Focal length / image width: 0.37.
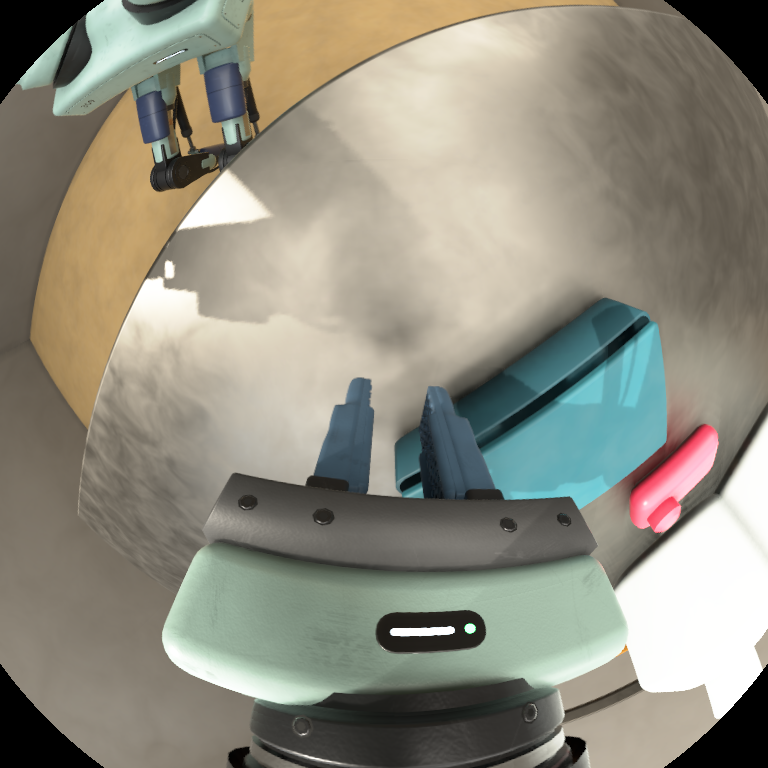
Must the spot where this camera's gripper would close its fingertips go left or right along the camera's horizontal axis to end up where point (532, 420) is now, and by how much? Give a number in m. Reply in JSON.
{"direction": "right", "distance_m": 0.081}

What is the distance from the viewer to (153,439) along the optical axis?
0.801 ft

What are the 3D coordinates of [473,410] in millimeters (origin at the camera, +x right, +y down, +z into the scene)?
(62, 18, 191)

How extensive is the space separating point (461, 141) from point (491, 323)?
5.11 inches

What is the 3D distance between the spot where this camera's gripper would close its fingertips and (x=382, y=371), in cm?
5.8

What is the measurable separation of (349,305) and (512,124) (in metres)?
0.178

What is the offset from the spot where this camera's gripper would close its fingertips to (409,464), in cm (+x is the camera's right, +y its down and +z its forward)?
(1.1, 4.5, 4.0)

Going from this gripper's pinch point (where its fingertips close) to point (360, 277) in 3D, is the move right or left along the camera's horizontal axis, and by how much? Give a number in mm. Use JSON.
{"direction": "left", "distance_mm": 22}

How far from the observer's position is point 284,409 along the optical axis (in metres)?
0.222

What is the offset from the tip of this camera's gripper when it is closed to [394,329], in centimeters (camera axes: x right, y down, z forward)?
(0.1, -4.8, 4.0)

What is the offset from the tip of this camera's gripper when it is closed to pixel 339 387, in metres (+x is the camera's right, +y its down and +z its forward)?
(-0.040, -0.009, 0.060)

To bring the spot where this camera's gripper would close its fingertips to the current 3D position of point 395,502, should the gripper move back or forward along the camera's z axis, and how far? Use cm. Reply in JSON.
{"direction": "back", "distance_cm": 9.0}

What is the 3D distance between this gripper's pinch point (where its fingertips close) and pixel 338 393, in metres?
0.074

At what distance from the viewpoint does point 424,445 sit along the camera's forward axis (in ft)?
0.448

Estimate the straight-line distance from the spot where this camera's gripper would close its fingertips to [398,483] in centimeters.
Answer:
6.7

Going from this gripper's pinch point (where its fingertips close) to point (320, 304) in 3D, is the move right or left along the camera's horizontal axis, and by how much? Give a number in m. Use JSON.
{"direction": "left", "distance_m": 0.050}

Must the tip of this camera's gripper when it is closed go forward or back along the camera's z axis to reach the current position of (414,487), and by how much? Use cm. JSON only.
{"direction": "forward", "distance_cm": 2.6}

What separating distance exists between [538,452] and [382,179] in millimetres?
200

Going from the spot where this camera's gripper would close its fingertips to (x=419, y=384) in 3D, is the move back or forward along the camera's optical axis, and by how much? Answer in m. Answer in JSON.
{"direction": "forward", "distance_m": 0.058}

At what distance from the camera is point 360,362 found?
204mm
